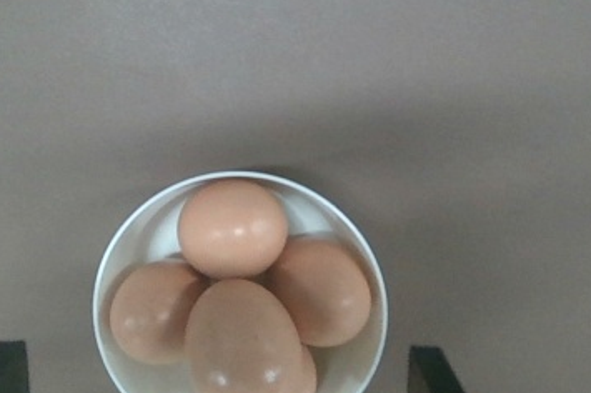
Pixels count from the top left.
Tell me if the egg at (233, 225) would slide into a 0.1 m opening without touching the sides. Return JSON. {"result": true}
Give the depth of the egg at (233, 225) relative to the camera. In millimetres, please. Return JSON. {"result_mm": 254}
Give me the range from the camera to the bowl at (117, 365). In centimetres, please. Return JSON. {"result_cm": 26.6}
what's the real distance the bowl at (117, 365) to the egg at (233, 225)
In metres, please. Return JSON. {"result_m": 0.078}
